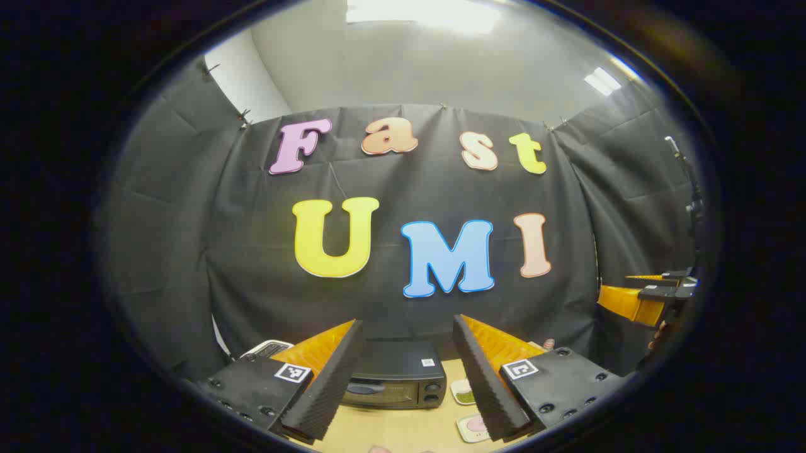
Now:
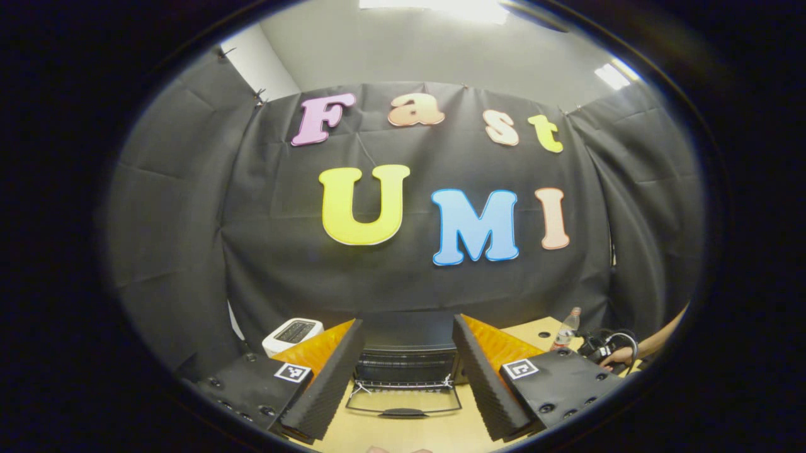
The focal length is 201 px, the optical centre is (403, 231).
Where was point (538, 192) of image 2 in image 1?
[517, 219]
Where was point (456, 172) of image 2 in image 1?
[428, 202]
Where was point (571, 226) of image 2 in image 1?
[553, 251]
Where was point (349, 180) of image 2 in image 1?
[320, 213]
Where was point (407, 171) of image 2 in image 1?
[376, 204]
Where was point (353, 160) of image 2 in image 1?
[325, 191]
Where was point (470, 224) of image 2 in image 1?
[442, 256]
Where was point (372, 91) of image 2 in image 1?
[349, 116]
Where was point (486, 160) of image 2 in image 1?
[461, 187]
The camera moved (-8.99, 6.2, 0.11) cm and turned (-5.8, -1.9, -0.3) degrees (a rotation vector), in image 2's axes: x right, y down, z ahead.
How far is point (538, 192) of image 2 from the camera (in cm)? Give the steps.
Same point in image 1: (517, 219)
Lens distortion: too large to triangulate
Estimated depth: about 75.2 cm
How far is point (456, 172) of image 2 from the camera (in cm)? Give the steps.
Same point in image 1: (428, 202)
Lens distortion: too large to triangulate
Estimated depth: about 77.0 cm
